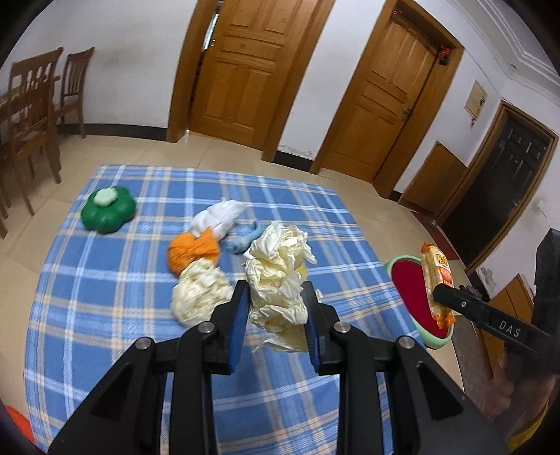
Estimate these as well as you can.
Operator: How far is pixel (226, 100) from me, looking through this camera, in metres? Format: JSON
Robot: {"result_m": 1.664}
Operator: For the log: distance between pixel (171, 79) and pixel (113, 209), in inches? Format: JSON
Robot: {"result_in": 65.1}
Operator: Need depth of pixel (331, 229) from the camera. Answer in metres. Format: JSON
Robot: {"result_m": 0.407}
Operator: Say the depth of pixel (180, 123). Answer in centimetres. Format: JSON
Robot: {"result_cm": 160.4}
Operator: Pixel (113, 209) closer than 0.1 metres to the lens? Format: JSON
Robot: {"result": false}
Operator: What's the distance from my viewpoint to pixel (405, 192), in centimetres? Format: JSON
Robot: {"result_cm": 213.0}
